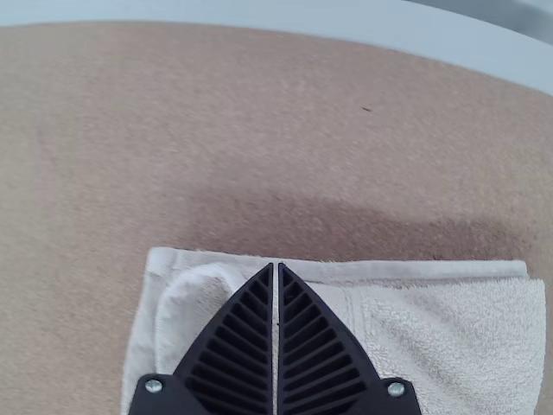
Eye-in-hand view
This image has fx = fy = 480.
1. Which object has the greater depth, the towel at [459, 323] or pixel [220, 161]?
pixel [220, 161]
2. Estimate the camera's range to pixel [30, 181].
259mm
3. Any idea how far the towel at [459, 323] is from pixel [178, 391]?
163mm
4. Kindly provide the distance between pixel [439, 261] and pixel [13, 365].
257mm
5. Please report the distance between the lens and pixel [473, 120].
280mm
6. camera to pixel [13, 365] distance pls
229mm
